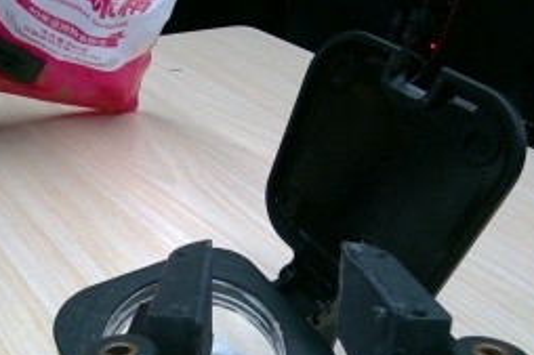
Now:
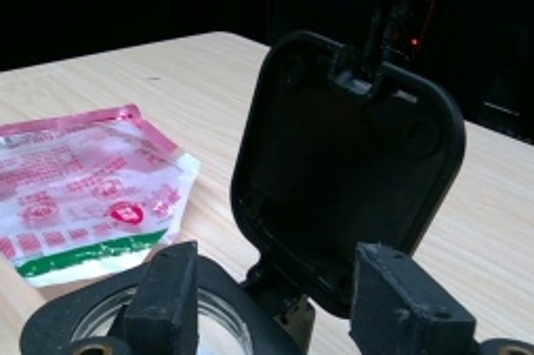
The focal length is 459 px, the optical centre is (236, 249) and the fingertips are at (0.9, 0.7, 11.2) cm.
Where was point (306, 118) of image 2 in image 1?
[354, 120]
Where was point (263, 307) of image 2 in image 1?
[296, 307]
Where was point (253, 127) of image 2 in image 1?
[296, 125]
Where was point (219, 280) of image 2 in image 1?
[252, 278]
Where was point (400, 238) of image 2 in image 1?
[445, 246]
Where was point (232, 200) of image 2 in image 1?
[267, 198]
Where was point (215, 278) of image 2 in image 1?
[247, 275]
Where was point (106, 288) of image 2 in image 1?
[139, 280]
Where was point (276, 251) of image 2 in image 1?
[310, 251]
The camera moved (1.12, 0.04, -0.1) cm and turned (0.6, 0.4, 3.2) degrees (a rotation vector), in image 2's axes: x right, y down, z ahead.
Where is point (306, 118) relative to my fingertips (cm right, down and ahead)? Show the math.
In image 1: (354, 120)
Lens distortion: small
Corrected for the turn = (354, 120) rotated by (-0.6, -0.4, -3.2) degrees = (343, 119)
Parallax in x = 343 - 306 = 37 px
Pixels from centre = 343 - 236 = 107 px
Depth = (focal length × move right - pixels from centre × move ahead) / parallax = (459 × 1.12 - 107 × (-0.1)) / 37 = (514.08 - (-10.7)) / 37 = 524.78 / 37 = 14.2 cm
Right of the camera = (x - centre x) × depth / focal length = (306 - 236) × 14.2 / 459 = 2.2 cm
Down from the camera = (y - centre y) × depth / focal length = (118 - 249) × 14.2 / 459 = -4.1 cm
From the fingertips = (right, down, depth) - fingertips = (2.2, -4.1, 14.2) - (0.9, 0.7, 11.2) = (1.3, -4.8, 3.0) cm
Would closing now pinch that exact spot? no
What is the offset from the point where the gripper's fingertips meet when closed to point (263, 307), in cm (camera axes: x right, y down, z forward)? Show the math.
In image 1: (296, 307)
Lens distortion: small
Corrected for the turn = (296, 307) rotated by (-0.6, -0.4, -3.2) degrees = (296, 308)
Parallax in x = 296 - 263 = 33 px
Pixels from centre = 296 - 236 = 60 px
Depth = (focal length × move right - pixels from centre × move ahead) / parallax = (459 × 1.12 - 60 × (-0.1)) / 33 = (514.08 - (-6)) / 33 = 520.08 / 33 = 15.8 cm
Right of the camera = (x - centre x) × depth / focal length = (263 - 236) × 15.8 / 459 = 0.9 cm
Down from the camera = (y - centre y) × depth / focal length = (307 - 249) × 15.8 / 459 = 2.0 cm
From the fingertips = (right, down, depth) - fingertips = (0.9, 2.0, 15.8) - (0.9, 0.7, 11.2) = (0.0, 1.3, 4.6) cm
Would closing now pinch that exact spot? no
